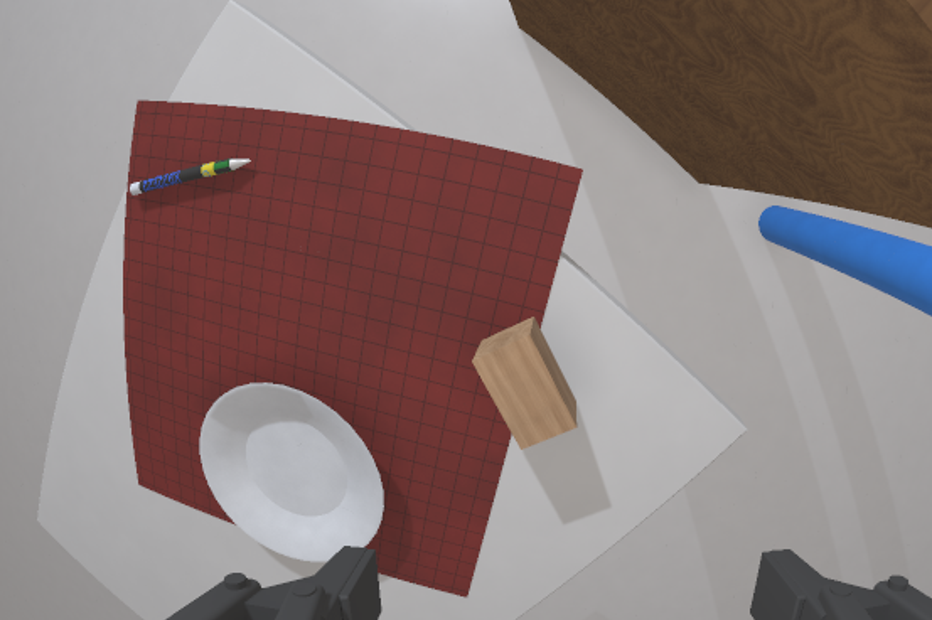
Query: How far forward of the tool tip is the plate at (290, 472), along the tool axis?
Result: 30.9 cm
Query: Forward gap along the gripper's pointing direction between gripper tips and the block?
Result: 23.7 cm
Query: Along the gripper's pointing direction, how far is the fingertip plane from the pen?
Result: 25.3 cm
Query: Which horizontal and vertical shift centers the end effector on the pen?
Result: 27.1 cm left, 16.1 cm up
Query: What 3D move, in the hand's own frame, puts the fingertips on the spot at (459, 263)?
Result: 6.0 cm left, 8.2 cm up, 26.8 cm forward
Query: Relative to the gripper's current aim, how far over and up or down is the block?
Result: 1.3 cm left, 0.5 cm up
